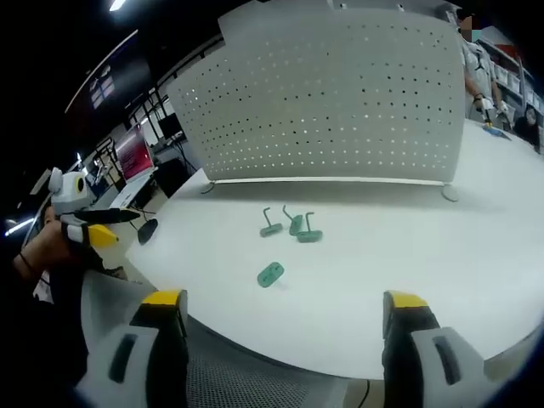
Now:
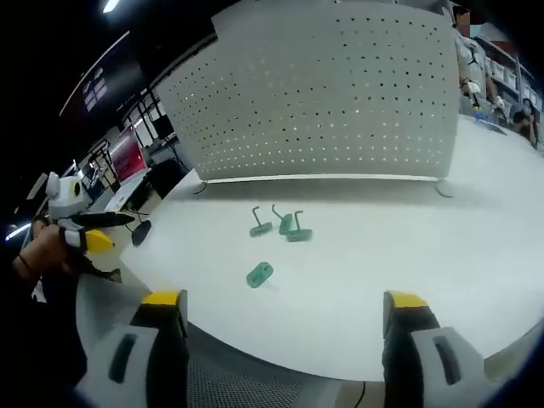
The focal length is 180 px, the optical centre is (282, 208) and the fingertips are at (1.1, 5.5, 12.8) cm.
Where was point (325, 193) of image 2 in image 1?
[335, 195]
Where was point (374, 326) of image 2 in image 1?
[378, 326]
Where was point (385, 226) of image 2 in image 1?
[393, 229]
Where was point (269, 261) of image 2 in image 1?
[280, 261]
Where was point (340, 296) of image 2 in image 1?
[348, 296]
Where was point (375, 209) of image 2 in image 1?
[383, 212]
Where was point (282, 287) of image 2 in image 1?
[291, 287]
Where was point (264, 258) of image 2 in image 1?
[275, 258]
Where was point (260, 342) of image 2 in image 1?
[268, 341]
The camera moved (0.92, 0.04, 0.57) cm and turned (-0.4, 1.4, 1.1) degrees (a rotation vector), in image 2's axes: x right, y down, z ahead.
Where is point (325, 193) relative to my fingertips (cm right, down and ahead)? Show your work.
Match in image 1: (335, 195)
Lens distortion: small
With the camera's turn undone = (335, 195) rotated by (0.4, -1.4, -1.1) degrees = (330, 193)
Disparity in x = 330 - 325 = 5 px, too small to triangulate
Depth ≈ 37.1 cm
Right of the camera = (x - centre x) × depth / focal length = (325 - 282) × 37.1 / 180 = 8.9 cm
Down from the camera = (y - centre y) × depth / focal length = (193 - 208) × 37.1 / 180 = -3.1 cm
From the fingertips = (right, down, depth) - fingertips = (8.9, -3.1, 37.1) - (1.1, 5.5, 12.8) = (7.8, -8.6, 24.3) cm
Between the fingers? no
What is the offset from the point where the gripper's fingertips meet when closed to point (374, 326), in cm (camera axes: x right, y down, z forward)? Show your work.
Match in image 1: (378, 326)
Lens distortion: too large to triangulate
Depth ≈ 16.3 cm
Right of the camera ≈ 11.1 cm
Down from the camera ≈ 14.4 cm
From the fingertips = (right, down, depth) - fingertips = (11.1, 14.4, 16.3) - (1.1, 5.5, 12.8) = (10.0, 8.9, 3.5) cm
Between the fingers? no
